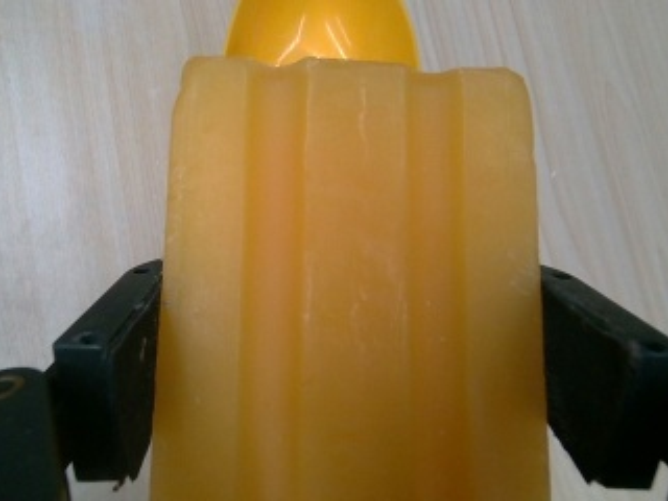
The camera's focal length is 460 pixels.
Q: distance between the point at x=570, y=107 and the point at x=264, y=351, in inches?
About 10.3 in, straight-line.
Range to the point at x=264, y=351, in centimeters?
7.7 cm from the camera.
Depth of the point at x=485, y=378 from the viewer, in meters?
Its depth is about 0.080 m.
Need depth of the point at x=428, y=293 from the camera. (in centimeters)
Estimated at 8.1 cm.
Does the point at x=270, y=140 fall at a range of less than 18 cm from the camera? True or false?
true
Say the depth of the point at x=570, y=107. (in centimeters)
Around 27.0 cm.
